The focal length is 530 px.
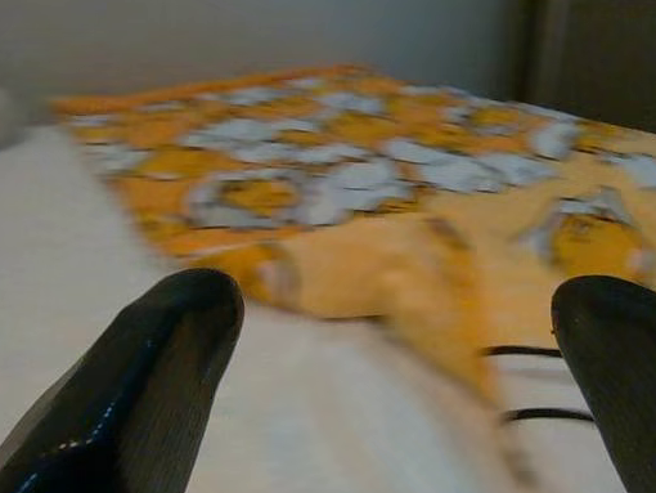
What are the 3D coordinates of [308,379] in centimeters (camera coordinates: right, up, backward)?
(-1.4, -9.9, -39.0)

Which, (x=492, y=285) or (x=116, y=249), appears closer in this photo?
(x=492, y=285)

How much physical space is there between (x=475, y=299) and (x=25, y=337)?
14.68 inches

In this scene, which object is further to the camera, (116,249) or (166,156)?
(166,156)

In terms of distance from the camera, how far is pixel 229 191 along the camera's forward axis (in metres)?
0.682

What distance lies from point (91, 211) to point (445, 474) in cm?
54.6

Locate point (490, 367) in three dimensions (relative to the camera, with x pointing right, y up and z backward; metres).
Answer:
(0.104, -0.077, -0.327)

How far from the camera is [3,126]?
0.926 metres

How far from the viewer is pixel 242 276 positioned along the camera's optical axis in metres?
0.477

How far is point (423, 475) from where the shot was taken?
0.315m

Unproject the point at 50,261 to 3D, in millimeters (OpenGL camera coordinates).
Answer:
(-292, -16, -567)

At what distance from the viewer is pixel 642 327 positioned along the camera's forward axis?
0.074 metres

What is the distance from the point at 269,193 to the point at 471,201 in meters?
0.252

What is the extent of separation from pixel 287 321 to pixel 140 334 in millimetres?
382

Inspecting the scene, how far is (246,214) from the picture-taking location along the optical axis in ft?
2.037

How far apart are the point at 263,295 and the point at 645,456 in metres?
0.411

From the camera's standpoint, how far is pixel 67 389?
0.065 meters

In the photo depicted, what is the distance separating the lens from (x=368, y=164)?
0.750m

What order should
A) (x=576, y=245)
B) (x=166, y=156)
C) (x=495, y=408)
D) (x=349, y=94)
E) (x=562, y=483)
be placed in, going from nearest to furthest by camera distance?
(x=562, y=483) < (x=495, y=408) < (x=576, y=245) < (x=166, y=156) < (x=349, y=94)

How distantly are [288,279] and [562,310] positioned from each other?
0.370m

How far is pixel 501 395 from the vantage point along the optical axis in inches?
12.25

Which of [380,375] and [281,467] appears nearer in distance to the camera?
[281,467]

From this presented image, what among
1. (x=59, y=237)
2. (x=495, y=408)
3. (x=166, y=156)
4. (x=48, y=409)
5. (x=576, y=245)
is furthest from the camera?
(x=166, y=156)
